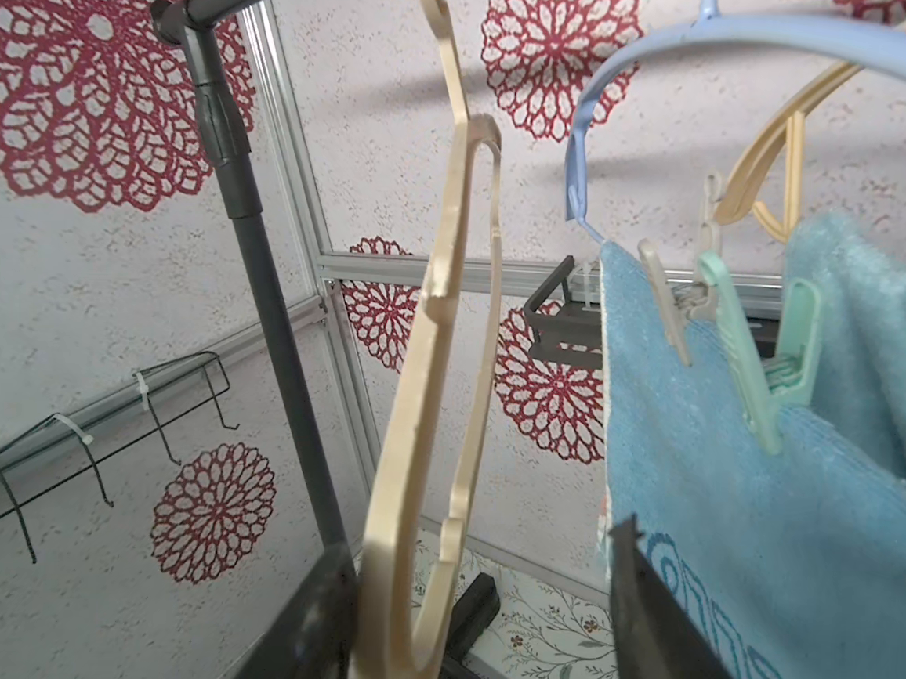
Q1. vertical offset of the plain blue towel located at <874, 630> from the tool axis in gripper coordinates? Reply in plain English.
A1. It's 7.4 cm down in the gripper's frame.

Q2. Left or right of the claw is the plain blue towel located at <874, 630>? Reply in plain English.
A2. Right, no doubt.

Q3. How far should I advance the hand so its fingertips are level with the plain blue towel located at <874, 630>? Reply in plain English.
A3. That'd be 3.7 cm.

